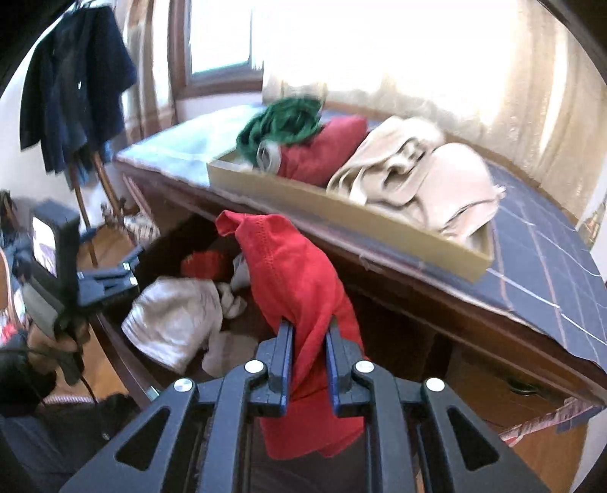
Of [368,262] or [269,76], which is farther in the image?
[269,76]

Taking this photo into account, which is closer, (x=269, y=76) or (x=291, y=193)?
(x=291, y=193)

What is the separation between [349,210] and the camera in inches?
7.15

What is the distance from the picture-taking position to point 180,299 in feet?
0.847

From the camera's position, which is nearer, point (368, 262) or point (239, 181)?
point (368, 262)

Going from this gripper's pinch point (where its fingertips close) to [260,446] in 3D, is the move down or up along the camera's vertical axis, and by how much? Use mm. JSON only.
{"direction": "down", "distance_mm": 159}

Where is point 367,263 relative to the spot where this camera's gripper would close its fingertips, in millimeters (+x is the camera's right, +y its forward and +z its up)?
(47, 50, 35)

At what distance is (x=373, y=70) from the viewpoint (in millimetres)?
474

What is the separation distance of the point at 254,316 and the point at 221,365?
0.075 metres

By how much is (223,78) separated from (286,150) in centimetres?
105.8

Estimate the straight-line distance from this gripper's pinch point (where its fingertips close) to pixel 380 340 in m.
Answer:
0.178

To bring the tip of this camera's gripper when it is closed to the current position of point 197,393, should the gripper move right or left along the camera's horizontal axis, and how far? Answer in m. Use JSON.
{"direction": "left", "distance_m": 0.038}

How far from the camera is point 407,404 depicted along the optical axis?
6.3 centimetres

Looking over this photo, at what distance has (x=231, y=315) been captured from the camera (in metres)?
0.279

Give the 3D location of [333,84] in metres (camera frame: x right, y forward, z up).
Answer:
(0.083, 0.571, 0.553)

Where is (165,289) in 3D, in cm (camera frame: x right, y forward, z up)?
(-17.9, 25.8, -3.6)

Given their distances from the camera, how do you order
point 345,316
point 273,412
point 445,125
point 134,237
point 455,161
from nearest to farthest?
point 273,412, point 345,316, point 455,161, point 445,125, point 134,237

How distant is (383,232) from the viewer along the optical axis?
6.87 inches

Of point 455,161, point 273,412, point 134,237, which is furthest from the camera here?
point 134,237

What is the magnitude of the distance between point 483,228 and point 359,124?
171 mm

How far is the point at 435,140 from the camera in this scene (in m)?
0.192

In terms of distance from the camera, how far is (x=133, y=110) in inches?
34.70

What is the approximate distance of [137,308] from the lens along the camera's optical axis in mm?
236

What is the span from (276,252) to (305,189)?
0.099 m

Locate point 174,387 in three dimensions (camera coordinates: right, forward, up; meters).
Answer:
(-0.044, 0.060, -0.042)

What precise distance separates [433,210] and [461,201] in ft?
0.100

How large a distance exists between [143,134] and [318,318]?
1617 millimetres
